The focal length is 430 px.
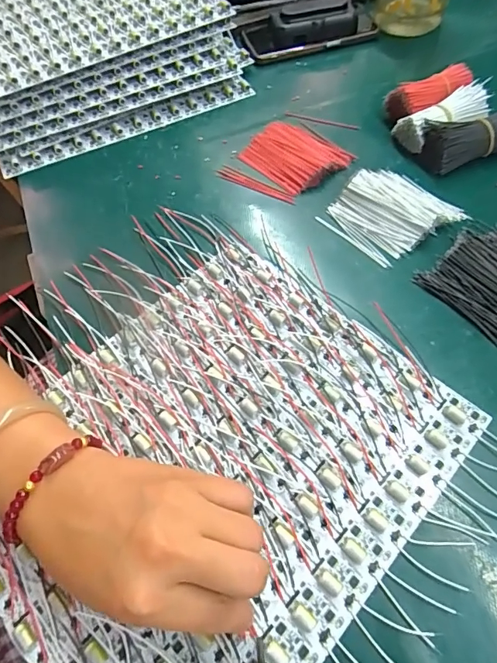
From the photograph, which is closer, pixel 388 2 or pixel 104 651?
pixel 104 651

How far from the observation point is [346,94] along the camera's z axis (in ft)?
1.78

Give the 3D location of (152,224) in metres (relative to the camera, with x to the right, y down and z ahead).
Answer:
(-0.089, -0.100, 0.402)

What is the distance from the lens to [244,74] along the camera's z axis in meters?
0.51

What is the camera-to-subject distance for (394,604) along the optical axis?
0.24m

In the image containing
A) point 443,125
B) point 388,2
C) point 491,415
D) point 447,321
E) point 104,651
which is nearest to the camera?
point 104,651

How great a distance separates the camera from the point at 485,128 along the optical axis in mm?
398

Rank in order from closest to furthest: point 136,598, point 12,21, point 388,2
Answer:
point 136,598
point 12,21
point 388,2

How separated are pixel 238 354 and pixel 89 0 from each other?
49.7cm

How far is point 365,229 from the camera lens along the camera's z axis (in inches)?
15.13

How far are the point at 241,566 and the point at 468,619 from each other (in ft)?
0.45

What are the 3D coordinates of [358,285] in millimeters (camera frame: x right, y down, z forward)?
(90, -38, 355)

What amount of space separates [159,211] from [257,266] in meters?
0.12

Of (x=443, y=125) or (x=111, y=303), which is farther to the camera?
(x=443, y=125)

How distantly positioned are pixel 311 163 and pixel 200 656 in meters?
0.39

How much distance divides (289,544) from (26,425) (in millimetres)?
164

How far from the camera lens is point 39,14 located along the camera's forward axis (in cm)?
50.7

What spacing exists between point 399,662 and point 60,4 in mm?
708

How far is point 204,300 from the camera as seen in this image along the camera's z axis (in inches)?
13.80

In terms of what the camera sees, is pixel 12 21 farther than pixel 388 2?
No

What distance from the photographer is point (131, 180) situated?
43.3 centimetres

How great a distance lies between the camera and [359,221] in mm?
389

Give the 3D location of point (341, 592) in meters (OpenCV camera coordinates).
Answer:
(0.053, 0.149, 0.245)
